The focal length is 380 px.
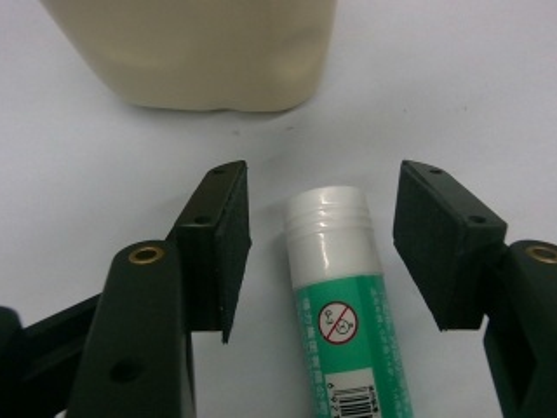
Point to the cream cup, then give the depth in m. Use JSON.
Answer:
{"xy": [216, 53], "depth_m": 0.110}

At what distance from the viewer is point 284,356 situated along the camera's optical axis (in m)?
0.11

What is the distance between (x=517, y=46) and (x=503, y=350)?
141mm

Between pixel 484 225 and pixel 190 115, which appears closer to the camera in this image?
pixel 484 225

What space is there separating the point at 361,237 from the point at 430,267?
23 mm

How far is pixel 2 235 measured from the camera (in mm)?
134

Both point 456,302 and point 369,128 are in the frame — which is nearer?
point 456,302

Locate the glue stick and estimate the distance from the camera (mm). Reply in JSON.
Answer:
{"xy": [342, 296], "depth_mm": 94}

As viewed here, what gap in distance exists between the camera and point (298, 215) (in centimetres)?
10.6

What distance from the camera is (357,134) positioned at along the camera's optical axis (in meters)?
0.14

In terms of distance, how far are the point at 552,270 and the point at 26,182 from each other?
16.1cm

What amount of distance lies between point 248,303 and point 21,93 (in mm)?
126

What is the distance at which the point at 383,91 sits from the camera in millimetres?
148

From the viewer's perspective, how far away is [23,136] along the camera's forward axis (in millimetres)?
148

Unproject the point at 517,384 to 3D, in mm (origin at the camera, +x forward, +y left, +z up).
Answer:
(61, -40, -30)

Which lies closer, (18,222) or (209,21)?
(209,21)

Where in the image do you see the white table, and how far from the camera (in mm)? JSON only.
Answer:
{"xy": [540, 114], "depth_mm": 140}

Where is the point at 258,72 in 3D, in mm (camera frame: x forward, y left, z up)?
(117, 6, 42)

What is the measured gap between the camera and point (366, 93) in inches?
5.81

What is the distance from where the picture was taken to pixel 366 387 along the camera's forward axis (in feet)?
0.29
